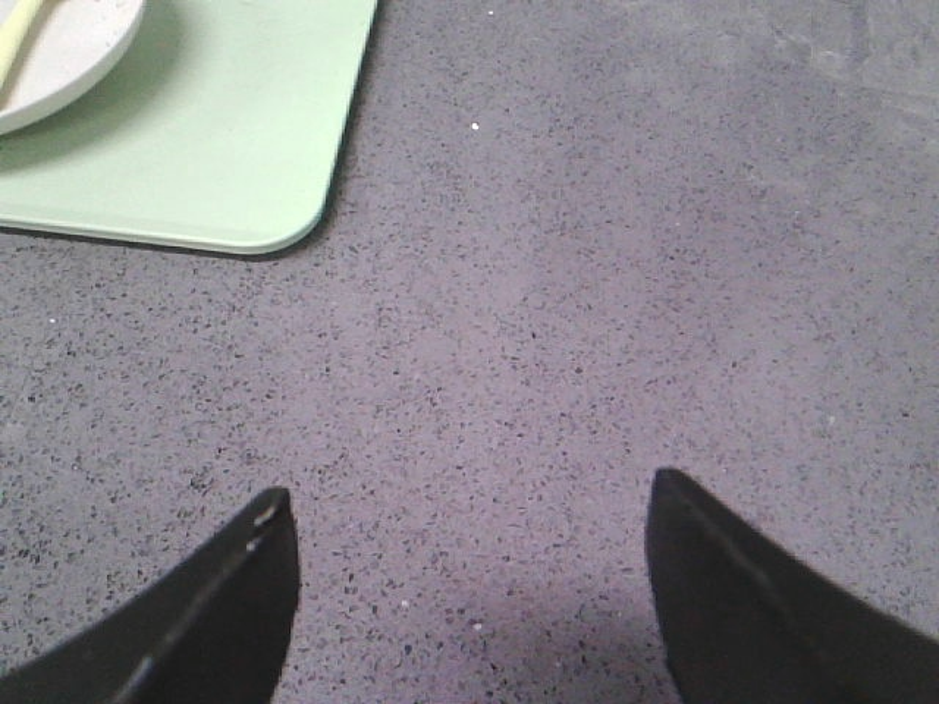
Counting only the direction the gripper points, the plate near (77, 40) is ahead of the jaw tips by 0.333 m.
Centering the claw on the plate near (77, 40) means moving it 0.219 m left and 0.082 m up.
